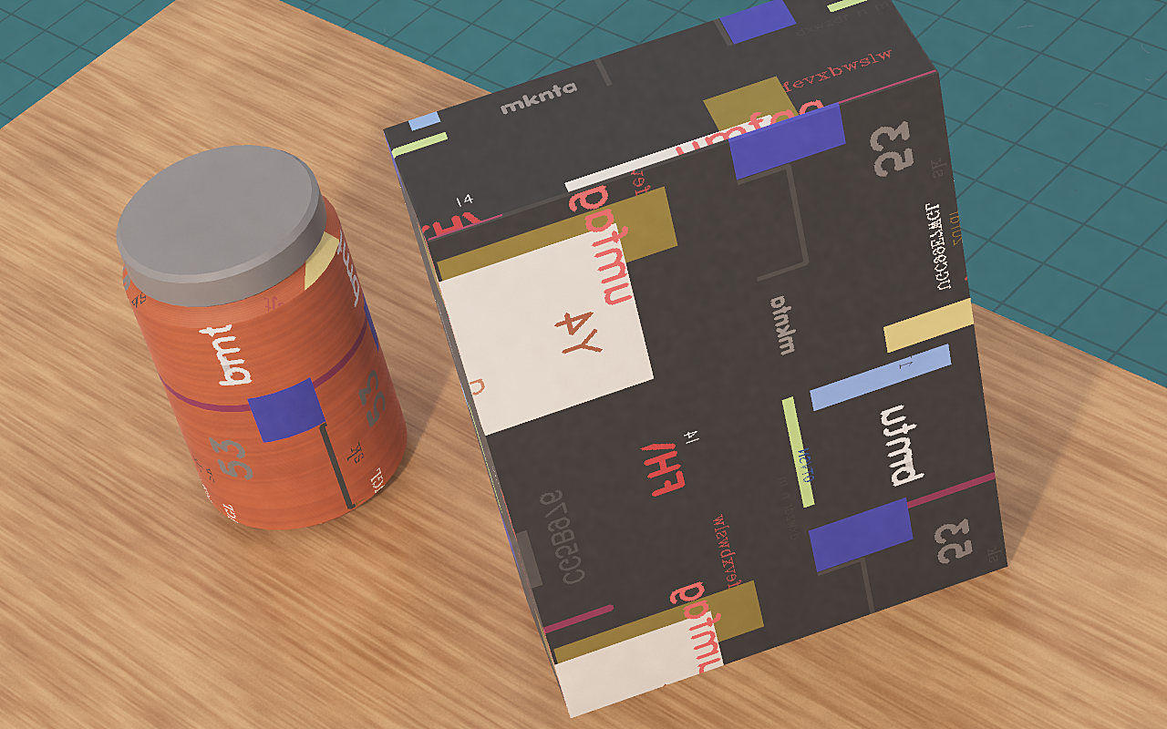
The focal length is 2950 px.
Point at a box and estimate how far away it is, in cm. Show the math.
Pixel: (713, 337)
Endpoints: (471, 420), (966, 269)
Size in the image = √((966 - 471)² + (420 - 269)²) = 518 px
Physical size ≈ 16.1 cm
Distance from the camera = focal length · physical size / size in the image = 2950 · 16.1 / 518 = 91.7 cm
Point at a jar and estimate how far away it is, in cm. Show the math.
Pixel: (262, 336)
Endpoints: (198, 153), (321, 523)
Size in the image = √((321 - 198)² + (523 - 153)²) = 390 px
Physical size ≈ 14.3 cm
Distance from the camera = focal length · physical size / size in the image = 2950 · 14.3 / 390 = 108.2 cm
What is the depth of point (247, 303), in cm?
101.5
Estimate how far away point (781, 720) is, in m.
0.980
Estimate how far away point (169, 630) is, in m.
1.066
